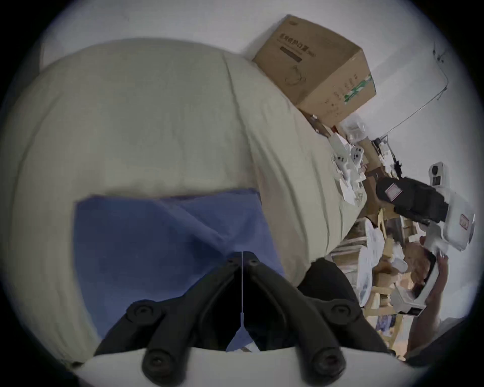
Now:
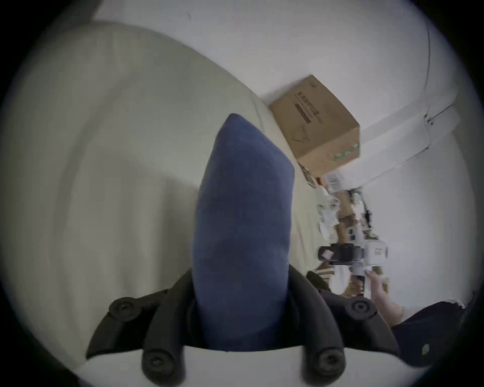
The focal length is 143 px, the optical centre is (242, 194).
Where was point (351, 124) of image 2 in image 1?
[350, 48]
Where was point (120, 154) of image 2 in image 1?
out of view
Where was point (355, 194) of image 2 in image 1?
[382, 144]
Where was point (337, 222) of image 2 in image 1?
[363, 177]
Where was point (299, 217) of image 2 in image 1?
[301, 176]
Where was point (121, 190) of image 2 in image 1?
out of view
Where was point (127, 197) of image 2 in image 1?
out of view
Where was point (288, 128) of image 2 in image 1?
[279, 73]
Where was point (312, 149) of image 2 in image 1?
[312, 89]
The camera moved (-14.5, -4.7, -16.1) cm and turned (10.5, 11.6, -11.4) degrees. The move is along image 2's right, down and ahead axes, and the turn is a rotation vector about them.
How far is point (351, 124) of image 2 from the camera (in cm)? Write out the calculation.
Same point in image 1: (350, 48)
Lens distortion: too large to triangulate
Estimated depth: about 63.9 cm
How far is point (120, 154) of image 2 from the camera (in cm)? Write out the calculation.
Same point in image 1: out of view, so can't triangulate
Estimated depth: about 14.7 cm
